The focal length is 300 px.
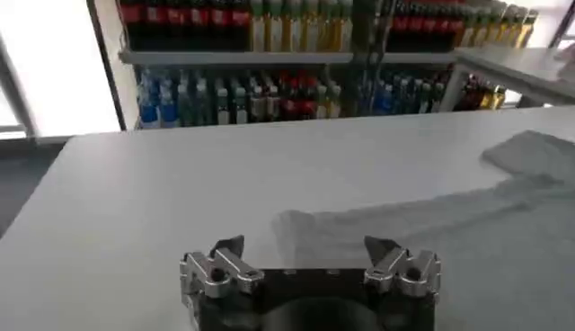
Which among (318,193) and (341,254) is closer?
(341,254)

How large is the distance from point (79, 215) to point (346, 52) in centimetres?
117.7

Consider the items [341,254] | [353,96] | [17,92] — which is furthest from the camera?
[17,92]

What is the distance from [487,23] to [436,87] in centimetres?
34.6

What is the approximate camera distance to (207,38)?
3.579 ft

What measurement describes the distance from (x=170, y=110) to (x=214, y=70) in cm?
28.1

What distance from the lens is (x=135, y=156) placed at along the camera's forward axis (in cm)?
38.9

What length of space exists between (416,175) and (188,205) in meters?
0.292

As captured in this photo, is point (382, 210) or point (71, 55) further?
point (71, 55)

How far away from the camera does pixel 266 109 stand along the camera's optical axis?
1263 millimetres

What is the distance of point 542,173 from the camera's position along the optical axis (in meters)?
0.425

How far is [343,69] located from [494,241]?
1.162m

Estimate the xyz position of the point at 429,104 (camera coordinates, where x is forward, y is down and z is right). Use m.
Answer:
(1.485, -0.325, 0.712)

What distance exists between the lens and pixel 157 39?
1048 millimetres

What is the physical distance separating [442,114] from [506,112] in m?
0.159

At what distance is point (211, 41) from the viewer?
1.098 m

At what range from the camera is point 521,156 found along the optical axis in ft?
1.519

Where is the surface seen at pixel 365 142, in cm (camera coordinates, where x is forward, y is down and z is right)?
(46.3, -4.2, 12.0)

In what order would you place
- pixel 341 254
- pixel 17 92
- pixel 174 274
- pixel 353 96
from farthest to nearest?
pixel 17 92 > pixel 353 96 > pixel 341 254 > pixel 174 274

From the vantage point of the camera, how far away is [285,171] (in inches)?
15.17

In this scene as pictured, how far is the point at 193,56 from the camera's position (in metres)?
1.071

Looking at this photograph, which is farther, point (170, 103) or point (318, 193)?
point (170, 103)

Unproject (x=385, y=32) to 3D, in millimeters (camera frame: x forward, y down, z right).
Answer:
(1106, -512, 365)
